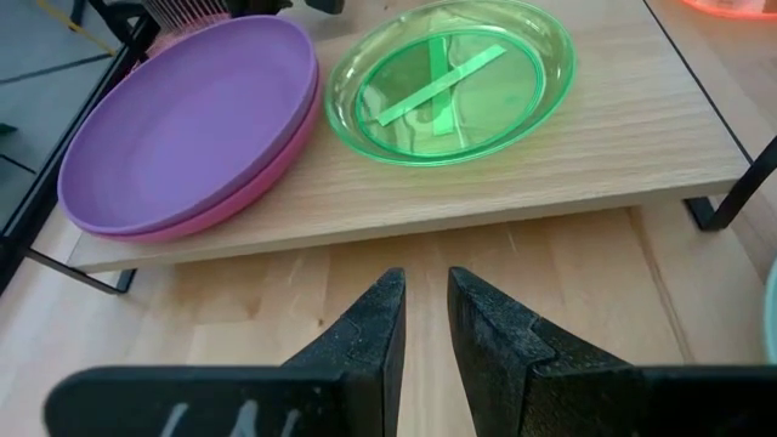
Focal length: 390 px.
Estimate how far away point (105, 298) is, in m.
0.299
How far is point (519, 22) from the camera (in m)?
0.269
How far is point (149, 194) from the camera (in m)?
0.259
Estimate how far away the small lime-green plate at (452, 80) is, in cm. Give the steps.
Real size: about 15.7 cm
Opposite edges: (325, 102), (574, 61)
Size in pixels = sqrt((574 - 325)^2 + (102 - 61)^2) = 252 px
Depth = focal length * real size / size in pixels = 390 * 15.7 / 252 = 24.3 cm
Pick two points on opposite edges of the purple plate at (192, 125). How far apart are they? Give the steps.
Real size: about 18.7 cm
Opposite edges: (65, 206), (314, 48)
Size in pixels = sqrt((314 - 65)^2 + (206 - 48)^2) = 295 px
